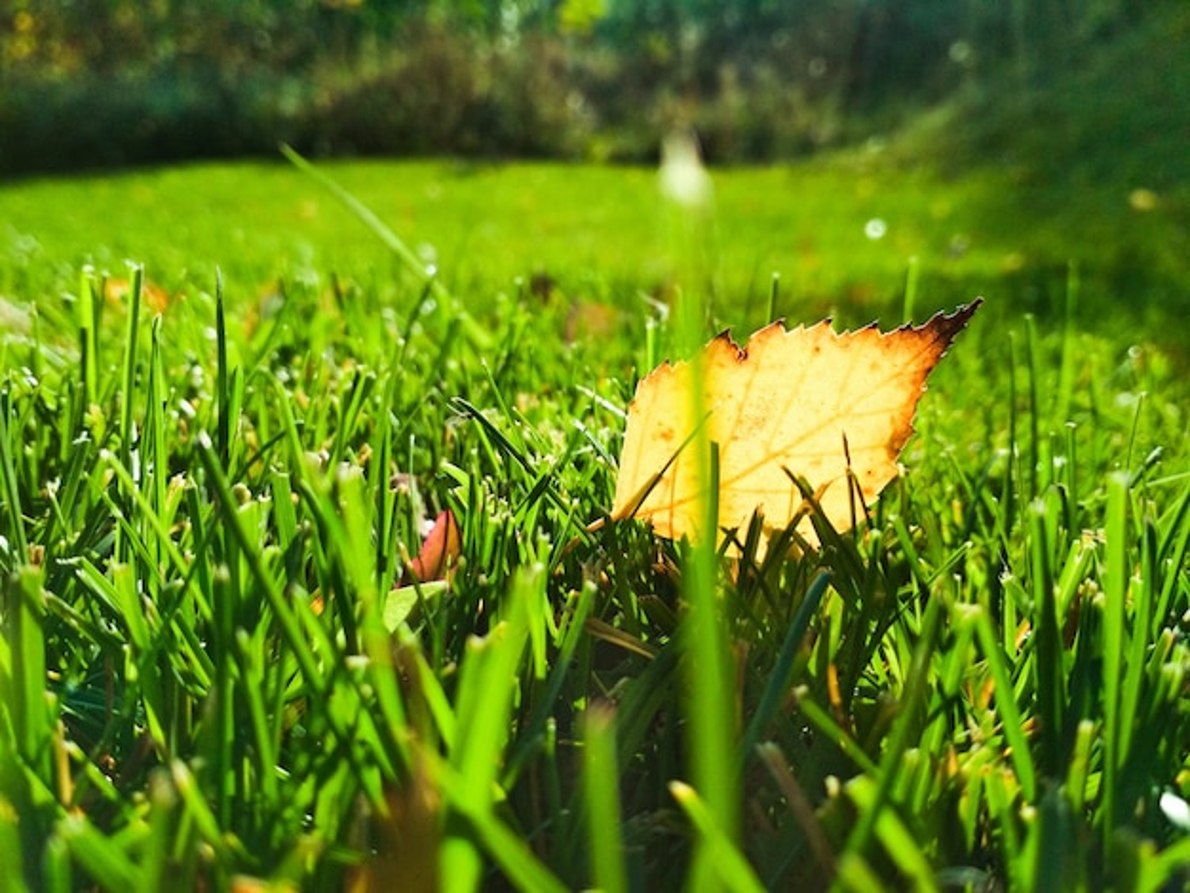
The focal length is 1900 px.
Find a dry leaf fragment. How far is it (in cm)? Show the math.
Pixel: (780, 424)
Opposite edges: (616, 485), (978, 306)
Size in the image = √((978 − 616)² + (485 − 306)²) = 404 px
Actual size ≈ 5.2 cm
Depth = focal length × actual size / size in the image = 1900 × 5.2 / 404 = 24.5 cm
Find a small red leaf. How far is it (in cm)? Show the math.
Pixel: (436, 551)
Opposite edges: (419, 582), (453, 513)
Size in the image = √((453 − 419)² + (582 − 513)²) = 77 px
Actual size ≈ 1.1 cm
Depth = focal length × actual size / size in the image = 1900 × 1.1 / 77 = 27.1 cm
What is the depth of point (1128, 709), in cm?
20.5
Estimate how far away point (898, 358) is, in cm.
24.1
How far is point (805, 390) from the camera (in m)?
0.25
